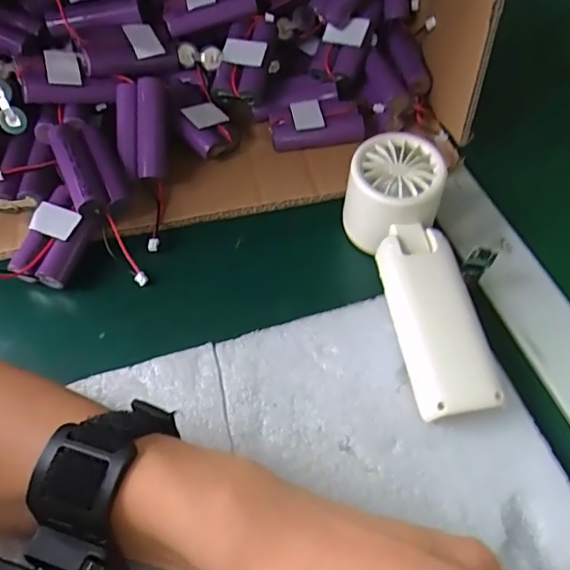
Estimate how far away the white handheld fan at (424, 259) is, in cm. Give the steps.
Endpoints: (378, 133), (450, 415)
True size ~ 16.4 cm
Size in the image = sqrt((450 - 378)**2 + (415 - 133)**2) = 291 px
Focal length ~ 550 px
Distance from the camera = focal length * true size / size in the image = 550 * 16.4 / 291 = 31.0 cm
